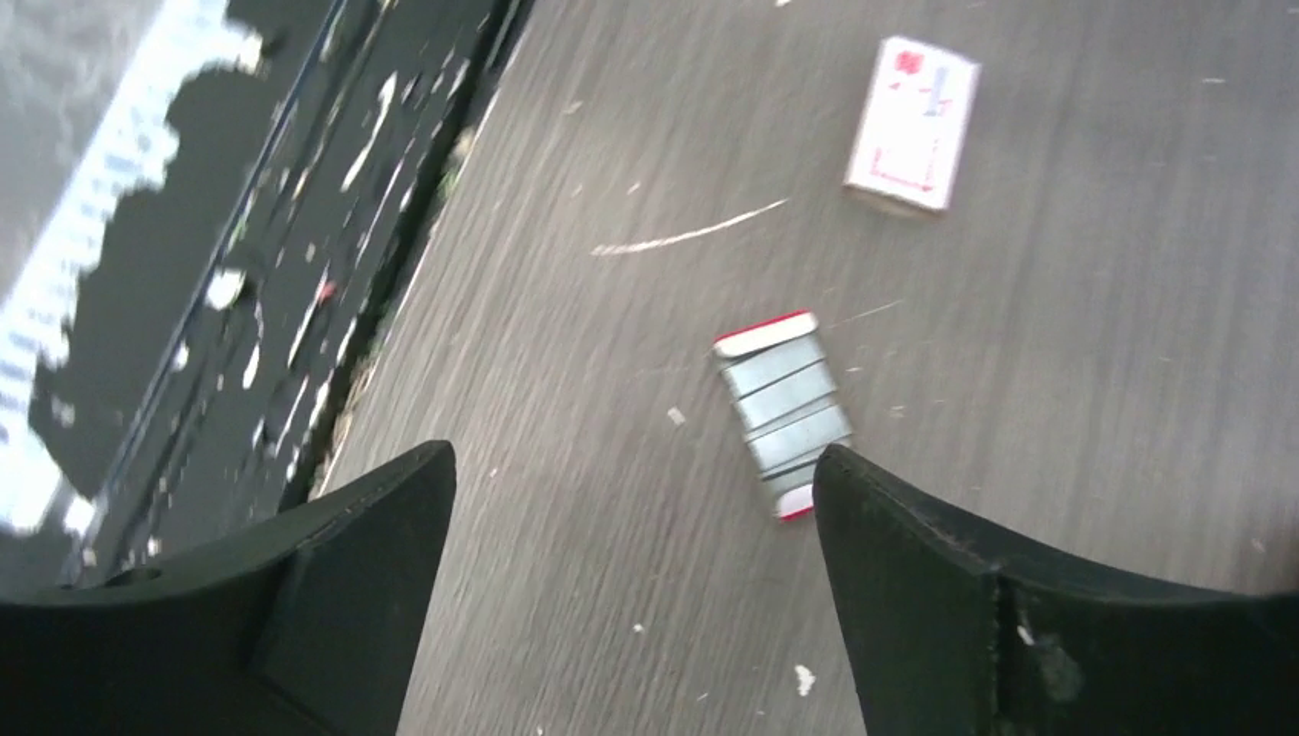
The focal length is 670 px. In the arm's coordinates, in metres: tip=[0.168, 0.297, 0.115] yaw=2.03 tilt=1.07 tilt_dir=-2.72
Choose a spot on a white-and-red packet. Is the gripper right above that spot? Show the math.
White-and-red packet: at (912, 123)
Going straight down, the gripper lands at: (610, 475)
Error right in the picture: about 0.117 m
Error up in the picture: about 0.138 m
Picture right, in the arm's axes = (cos(yaw), sin(yaw)) = (cos(2.03), sin(2.03)) = (-0.443, 0.896)
Picture up, in the arm's axes = (-sin(yaw), cos(yaw)) = (-0.896, -0.443)
Move = error right * picture right + error up * picture up = 0.117 * (-0.443, 0.896) + 0.138 * (-0.896, -0.443) = (-0.175, 0.044) m
Goal = tip + move = (0.168, 0.297) + (-0.175, 0.044) = (-0.007, 0.341) m
Distance to move = sqrt((-0.175)^2 + 0.044^2) = 0.180 m
Lined up (within 0.02 m)? 0.180 >= 0.02, so no
